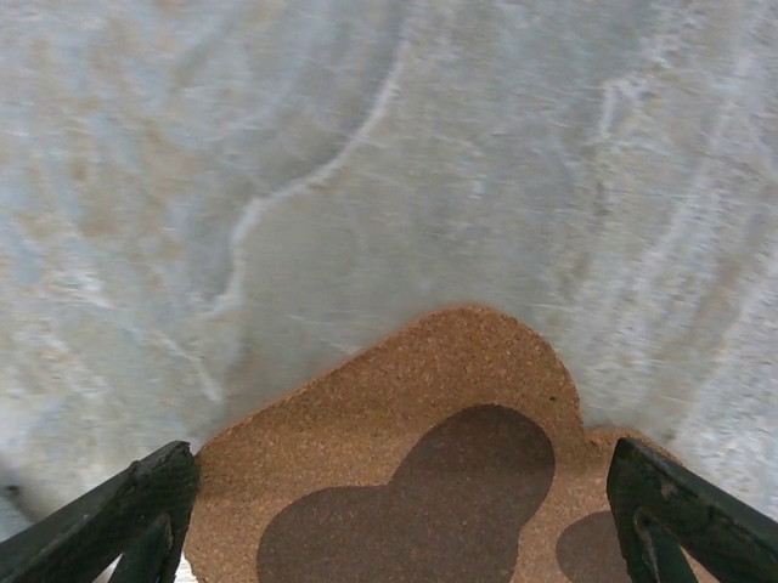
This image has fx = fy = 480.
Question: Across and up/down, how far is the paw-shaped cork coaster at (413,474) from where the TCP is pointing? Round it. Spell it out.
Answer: Right by zero centimetres, down by one centimetre

